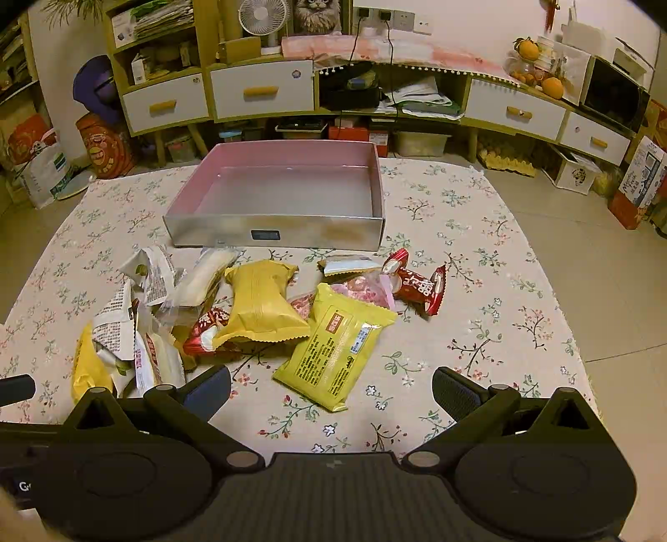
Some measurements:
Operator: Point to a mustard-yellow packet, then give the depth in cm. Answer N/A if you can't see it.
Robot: <261, 304>, 22.2 centimeters
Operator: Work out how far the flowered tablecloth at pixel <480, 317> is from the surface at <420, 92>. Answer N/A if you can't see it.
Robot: 98.7 centimeters
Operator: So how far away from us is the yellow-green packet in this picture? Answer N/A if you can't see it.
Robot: 21.8 centimeters
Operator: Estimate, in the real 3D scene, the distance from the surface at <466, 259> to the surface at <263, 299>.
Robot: 23.4 centimeters
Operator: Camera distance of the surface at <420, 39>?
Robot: 88.3 centimeters
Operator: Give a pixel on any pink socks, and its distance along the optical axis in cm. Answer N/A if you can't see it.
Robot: N/A
